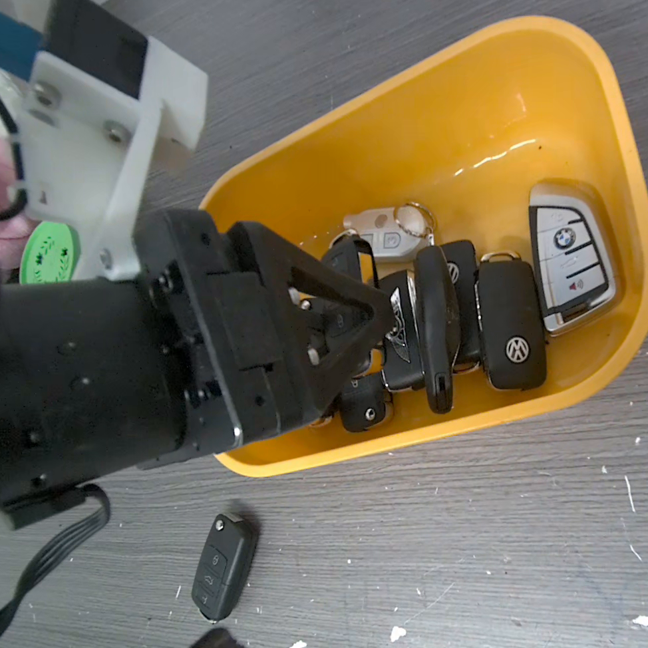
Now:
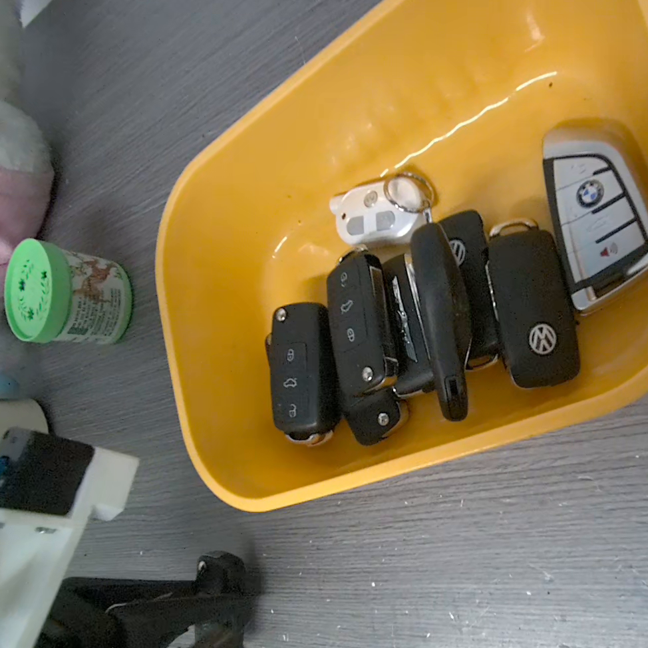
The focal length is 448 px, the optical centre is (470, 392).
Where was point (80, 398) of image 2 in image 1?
hidden
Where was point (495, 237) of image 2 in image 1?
[484, 263]
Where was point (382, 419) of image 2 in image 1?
[369, 414]
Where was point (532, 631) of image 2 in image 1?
[489, 606]
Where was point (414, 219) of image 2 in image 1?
[417, 242]
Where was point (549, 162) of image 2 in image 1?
[534, 209]
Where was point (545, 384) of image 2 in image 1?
[516, 388]
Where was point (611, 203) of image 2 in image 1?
[581, 248]
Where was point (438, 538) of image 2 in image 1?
[412, 521]
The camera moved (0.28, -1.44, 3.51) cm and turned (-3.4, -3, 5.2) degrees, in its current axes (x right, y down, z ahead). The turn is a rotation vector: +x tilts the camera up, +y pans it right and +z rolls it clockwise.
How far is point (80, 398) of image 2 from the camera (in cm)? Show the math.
In image 1: hidden, so can't triangulate
Estimated depth ≈ 39.6 cm
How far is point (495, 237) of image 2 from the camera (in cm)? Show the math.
In image 1: (484, 263)
Lens distortion: small, but non-square pixels can throw off triangulation
Estimated depth ≈ 19.6 cm
